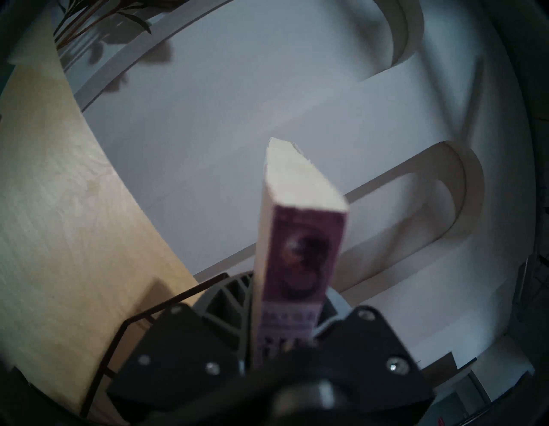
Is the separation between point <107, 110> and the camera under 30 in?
No.

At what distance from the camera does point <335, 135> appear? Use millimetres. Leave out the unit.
1073

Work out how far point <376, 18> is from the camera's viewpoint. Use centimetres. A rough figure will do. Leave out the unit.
101

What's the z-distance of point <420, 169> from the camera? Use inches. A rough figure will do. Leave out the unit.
52

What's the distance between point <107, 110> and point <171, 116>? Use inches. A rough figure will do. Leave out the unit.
17

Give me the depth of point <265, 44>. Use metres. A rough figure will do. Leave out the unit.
1.06

